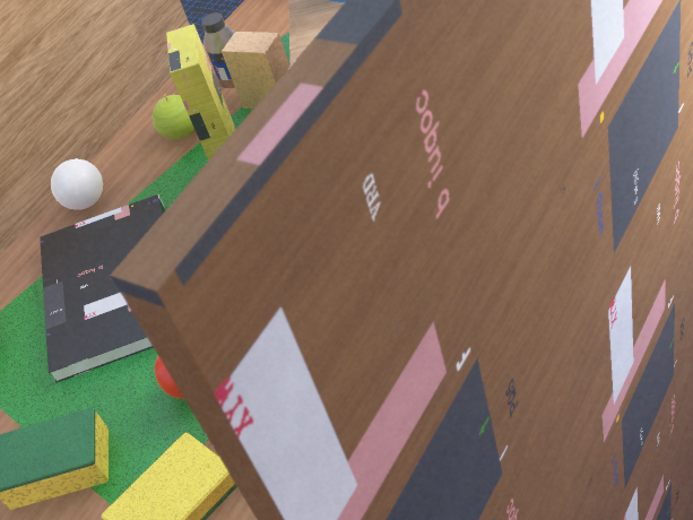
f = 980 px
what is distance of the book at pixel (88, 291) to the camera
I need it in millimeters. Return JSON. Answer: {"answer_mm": 1168}
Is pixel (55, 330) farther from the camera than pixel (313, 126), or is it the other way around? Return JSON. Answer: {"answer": "pixel (55, 330)"}
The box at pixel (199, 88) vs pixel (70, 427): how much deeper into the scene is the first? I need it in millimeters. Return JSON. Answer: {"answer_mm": 176}
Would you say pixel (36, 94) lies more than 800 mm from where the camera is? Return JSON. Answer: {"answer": true}
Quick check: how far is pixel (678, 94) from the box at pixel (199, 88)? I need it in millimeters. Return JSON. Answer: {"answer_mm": 591}
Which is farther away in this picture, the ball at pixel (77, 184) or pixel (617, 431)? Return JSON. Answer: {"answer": "ball at pixel (77, 184)"}
